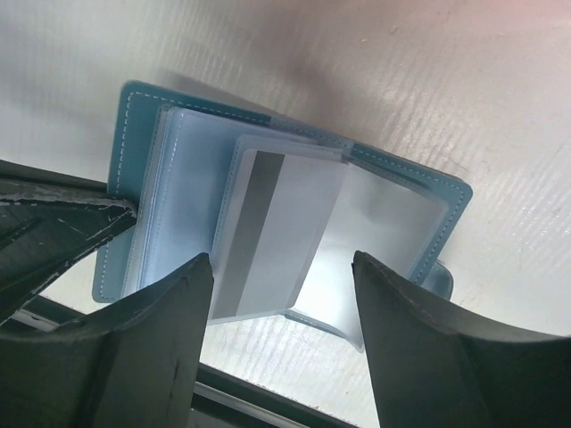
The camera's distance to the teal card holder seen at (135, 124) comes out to twelve centimetres.
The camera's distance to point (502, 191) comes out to sixteen centimetres.
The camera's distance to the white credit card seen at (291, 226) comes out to fifteen centimetres.
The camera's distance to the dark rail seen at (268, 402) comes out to twenty-three centimetres.
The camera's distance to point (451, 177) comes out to sixteen centimetres.
